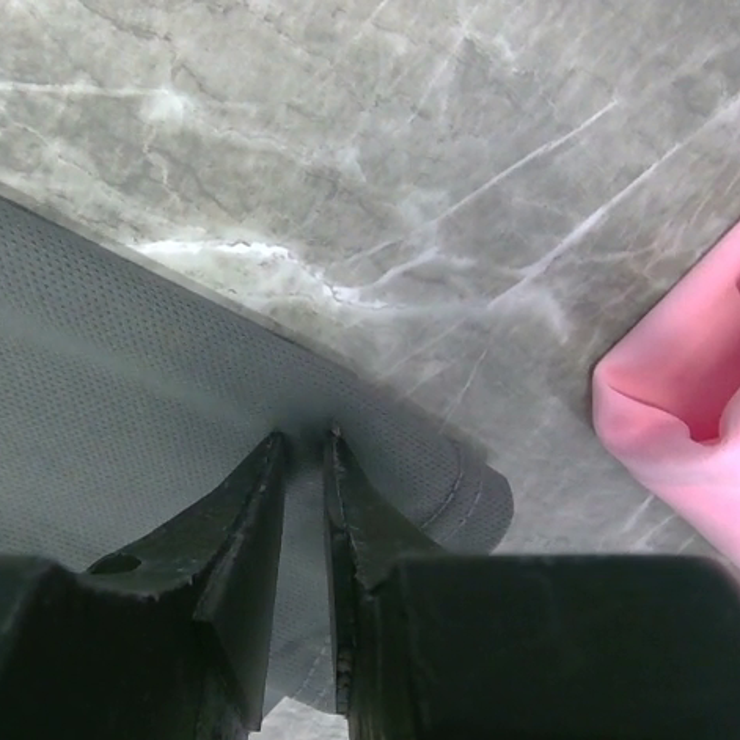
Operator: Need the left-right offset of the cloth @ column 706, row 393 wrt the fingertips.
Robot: right: 0.102 meters
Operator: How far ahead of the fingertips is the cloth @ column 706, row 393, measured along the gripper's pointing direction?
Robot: 0.016 meters
